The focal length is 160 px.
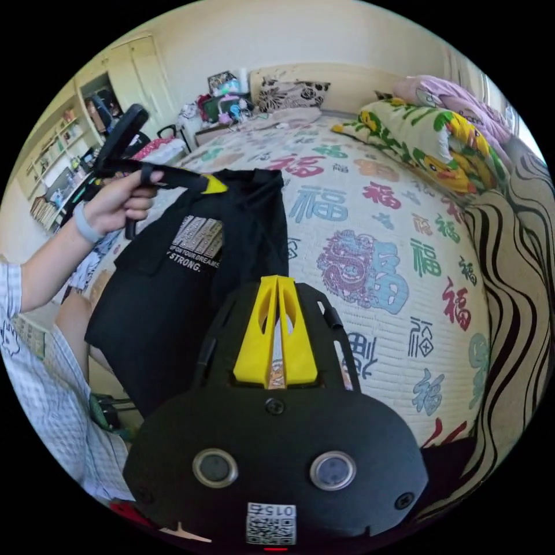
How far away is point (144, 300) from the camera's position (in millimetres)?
324

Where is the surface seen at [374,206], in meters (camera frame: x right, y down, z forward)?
(0.266, -0.212, 0.375)

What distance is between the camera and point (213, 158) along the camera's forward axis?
2.310 ft

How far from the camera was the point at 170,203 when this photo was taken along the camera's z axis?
53.2cm

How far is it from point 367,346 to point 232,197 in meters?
0.508

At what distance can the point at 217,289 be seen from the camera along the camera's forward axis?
1.015ft

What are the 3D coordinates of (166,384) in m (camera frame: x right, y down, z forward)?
(-0.222, 0.200, 0.238)

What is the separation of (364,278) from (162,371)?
0.443m

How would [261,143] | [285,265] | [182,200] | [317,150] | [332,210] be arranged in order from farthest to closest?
[261,143], [317,150], [182,200], [332,210], [285,265]

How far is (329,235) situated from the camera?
338 mm

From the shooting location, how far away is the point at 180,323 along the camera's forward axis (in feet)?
0.964

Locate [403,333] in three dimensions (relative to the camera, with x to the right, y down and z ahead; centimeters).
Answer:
(22.3, 9.1, 23.1)

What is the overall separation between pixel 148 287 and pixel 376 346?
516 millimetres

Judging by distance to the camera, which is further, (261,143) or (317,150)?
(261,143)

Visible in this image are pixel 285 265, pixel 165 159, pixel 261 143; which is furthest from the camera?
pixel 165 159

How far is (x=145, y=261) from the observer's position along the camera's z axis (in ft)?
1.225

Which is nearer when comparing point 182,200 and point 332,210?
point 332,210

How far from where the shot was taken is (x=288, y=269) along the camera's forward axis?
309 millimetres

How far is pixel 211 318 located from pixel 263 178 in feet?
1.316

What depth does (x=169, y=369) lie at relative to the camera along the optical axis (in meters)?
0.252

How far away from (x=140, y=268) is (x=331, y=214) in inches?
21.39

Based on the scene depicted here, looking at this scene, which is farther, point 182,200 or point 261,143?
point 261,143

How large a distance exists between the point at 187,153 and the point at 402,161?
96.49 inches
